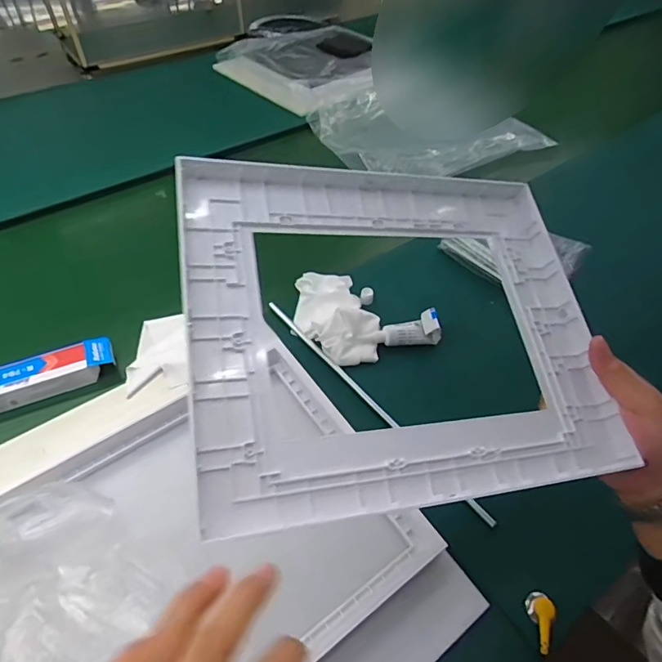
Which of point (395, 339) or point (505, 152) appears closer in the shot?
point (395, 339)

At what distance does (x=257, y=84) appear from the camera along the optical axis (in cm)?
99.6

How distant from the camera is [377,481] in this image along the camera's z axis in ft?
0.909

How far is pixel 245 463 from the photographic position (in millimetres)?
263

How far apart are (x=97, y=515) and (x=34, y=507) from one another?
53mm

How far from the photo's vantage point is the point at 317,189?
36.7 cm

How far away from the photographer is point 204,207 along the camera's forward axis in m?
0.332

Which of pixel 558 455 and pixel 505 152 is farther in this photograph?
pixel 505 152

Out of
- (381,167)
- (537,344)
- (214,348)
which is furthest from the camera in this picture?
(381,167)

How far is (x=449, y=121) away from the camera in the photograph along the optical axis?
158.1 centimetres

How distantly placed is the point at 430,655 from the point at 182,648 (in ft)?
0.996

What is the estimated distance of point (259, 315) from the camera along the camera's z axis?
30.9 cm

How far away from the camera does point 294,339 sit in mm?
568

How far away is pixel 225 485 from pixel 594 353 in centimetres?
27.4

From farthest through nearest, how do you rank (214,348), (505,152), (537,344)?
(505,152), (537,344), (214,348)

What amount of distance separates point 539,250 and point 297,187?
0.709 ft

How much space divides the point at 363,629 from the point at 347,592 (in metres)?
0.031

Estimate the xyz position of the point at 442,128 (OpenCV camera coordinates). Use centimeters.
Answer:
(37.9, -68.8, 157.7)

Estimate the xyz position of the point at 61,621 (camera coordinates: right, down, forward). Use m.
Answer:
(-0.170, 0.183, 0.292)

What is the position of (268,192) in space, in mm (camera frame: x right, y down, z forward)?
(-47, -105, 350)

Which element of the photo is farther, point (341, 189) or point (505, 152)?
point (505, 152)

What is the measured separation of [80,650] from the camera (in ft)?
0.919

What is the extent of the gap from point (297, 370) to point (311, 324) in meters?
0.080
